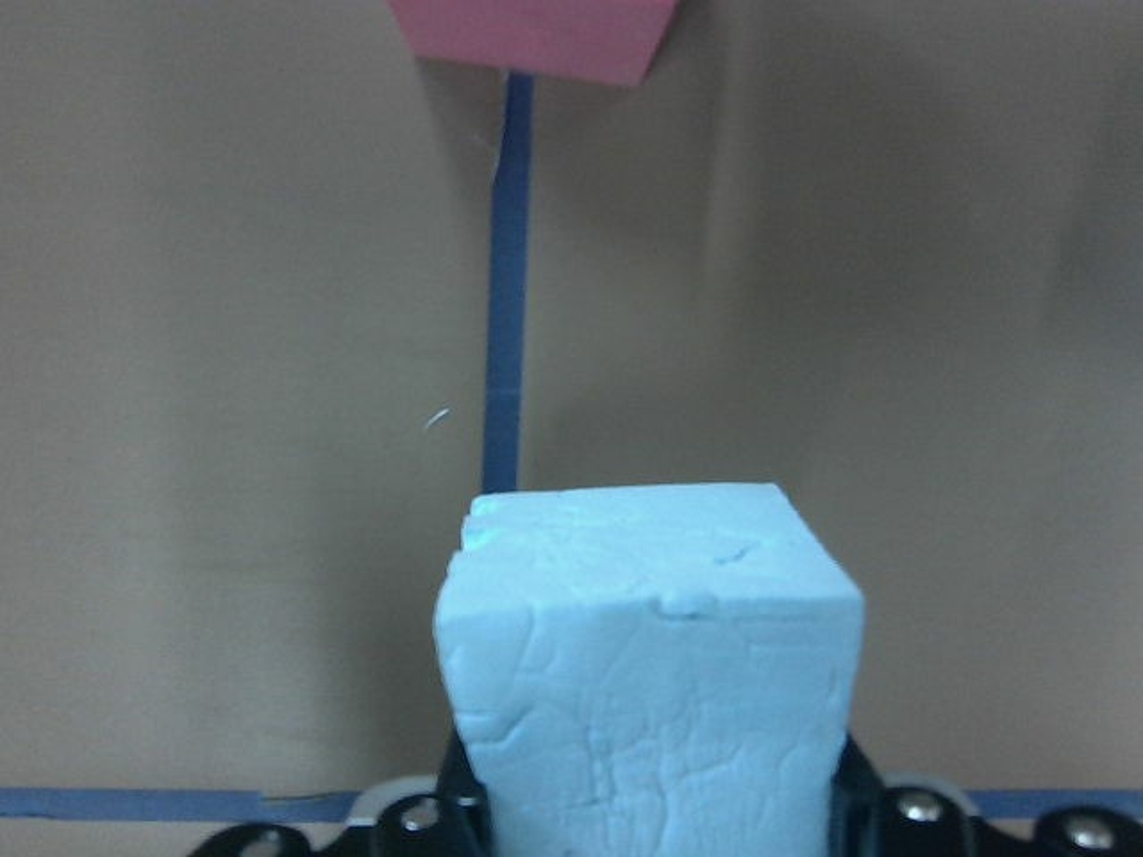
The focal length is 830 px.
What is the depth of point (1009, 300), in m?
0.23
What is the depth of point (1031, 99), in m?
0.22
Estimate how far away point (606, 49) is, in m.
0.20
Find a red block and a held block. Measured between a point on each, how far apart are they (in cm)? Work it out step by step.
Red block: at (538, 31), depth ≈ 19.4 cm
Held block: at (654, 686), depth ≈ 11.7 cm
Gap in the image plane ≈ 13.1 cm
Depth gap = 19.4 − 11.7 = 7.7 cm
Total distance = √(gap in the image plane² + depth gap²) = √(13.1² + 7.7²) = 15.2 cm
